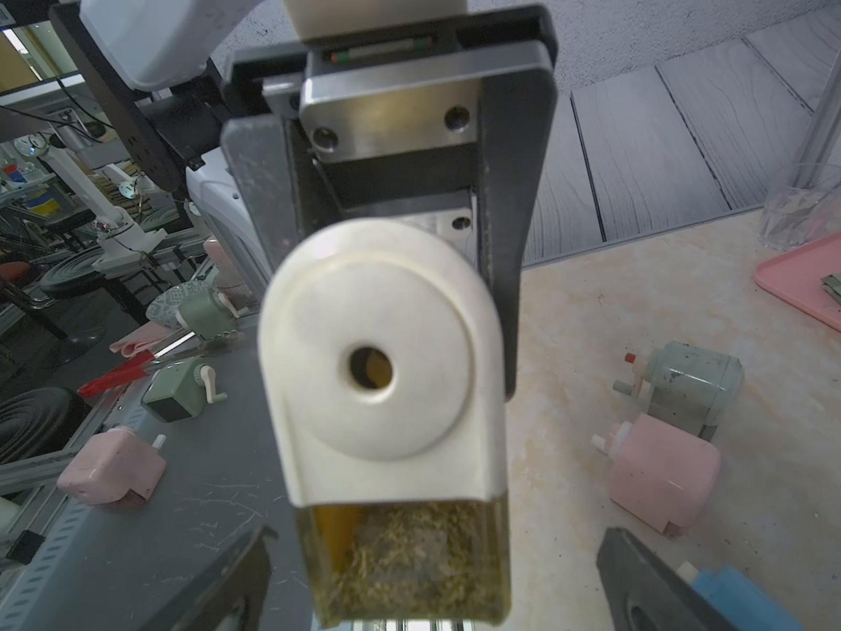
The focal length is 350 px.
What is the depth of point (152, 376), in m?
0.62
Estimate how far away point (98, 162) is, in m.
0.59
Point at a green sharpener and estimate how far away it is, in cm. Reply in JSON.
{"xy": [180, 393], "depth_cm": 50.0}
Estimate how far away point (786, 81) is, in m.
0.54
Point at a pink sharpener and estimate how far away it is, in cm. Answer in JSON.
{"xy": [664, 471], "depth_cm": 26.9}
